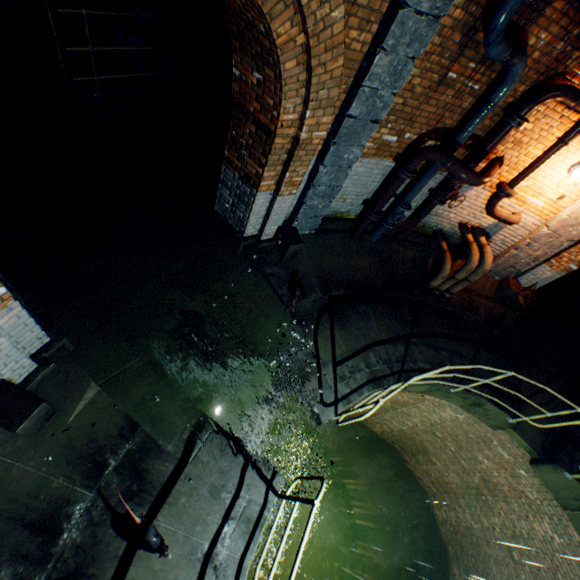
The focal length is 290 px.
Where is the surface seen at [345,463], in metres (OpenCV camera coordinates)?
(2.54, 7.92, 13.23)

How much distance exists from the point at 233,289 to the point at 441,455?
26.4ft

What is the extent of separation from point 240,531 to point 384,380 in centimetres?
325

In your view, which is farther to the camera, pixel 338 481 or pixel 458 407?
pixel 338 481

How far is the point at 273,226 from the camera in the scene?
539cm

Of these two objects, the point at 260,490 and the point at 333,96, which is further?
the point at 260,490

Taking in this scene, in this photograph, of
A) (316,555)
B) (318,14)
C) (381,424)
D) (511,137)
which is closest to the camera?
(318,14)

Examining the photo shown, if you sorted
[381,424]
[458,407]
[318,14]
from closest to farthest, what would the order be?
[318,14], [458,407], [381,424]

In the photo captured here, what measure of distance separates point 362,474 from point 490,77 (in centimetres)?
1369

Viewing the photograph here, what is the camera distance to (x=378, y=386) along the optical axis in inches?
207

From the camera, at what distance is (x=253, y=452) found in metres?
4.11

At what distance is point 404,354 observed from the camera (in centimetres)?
585

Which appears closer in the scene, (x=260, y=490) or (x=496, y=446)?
(x=260, y=490)

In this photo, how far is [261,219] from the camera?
531 centimetres

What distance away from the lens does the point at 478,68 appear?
4074mm

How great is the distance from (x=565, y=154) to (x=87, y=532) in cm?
902

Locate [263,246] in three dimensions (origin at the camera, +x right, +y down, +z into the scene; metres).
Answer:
(-0.52, -0.85, 5.60)

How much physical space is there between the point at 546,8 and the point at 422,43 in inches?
69.3

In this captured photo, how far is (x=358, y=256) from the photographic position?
654 centimetres

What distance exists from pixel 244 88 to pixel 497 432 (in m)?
8.74

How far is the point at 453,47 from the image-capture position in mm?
3748

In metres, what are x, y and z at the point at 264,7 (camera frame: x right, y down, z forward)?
(-0.22, -2.43, 2.50)

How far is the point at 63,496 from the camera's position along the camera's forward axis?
3.12 metres
